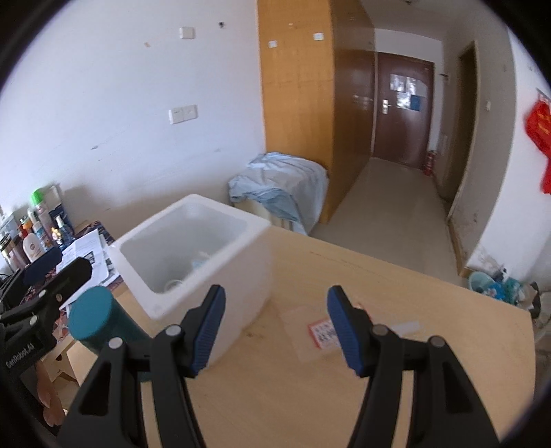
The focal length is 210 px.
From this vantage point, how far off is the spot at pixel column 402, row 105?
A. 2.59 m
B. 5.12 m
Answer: A
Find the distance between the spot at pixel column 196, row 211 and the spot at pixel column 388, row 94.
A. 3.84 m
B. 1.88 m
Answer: A
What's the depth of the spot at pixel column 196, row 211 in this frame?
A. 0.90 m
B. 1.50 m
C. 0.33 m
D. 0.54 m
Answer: C
